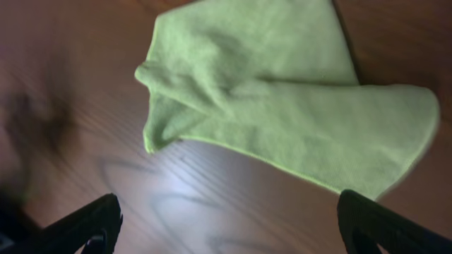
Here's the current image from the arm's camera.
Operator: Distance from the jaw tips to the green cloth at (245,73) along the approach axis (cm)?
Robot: around 19.7 centimetres
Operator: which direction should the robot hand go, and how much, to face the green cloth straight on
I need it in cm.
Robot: right by 2.4 centimetres, then up by 1.7 centimetres
